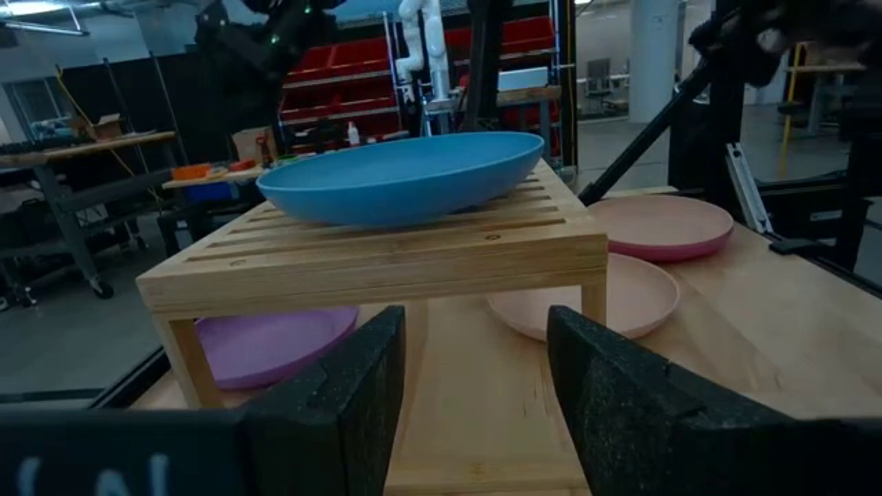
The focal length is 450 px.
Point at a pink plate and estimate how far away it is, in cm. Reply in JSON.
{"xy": [641, 287], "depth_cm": 52.4}
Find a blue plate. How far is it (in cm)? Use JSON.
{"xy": [396, 183], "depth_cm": 21.1}
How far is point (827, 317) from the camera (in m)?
0.444
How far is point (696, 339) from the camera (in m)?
0.429
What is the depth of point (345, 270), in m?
0.235
